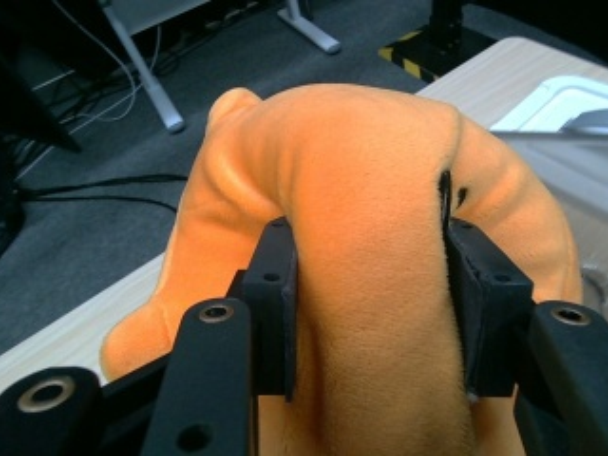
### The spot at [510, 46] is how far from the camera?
Roughly 21.4 inches.

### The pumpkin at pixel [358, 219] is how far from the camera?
Roughly 3.4 inches.

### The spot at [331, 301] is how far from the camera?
Roughly 3.4 inches.

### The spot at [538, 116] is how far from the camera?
Roughly 18.0 inches.

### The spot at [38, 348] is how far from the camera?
Roughly 16.3 inches.

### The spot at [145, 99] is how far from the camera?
Roughly 73.6 inches.

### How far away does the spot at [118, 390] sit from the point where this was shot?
Roughly 2.6 inches.

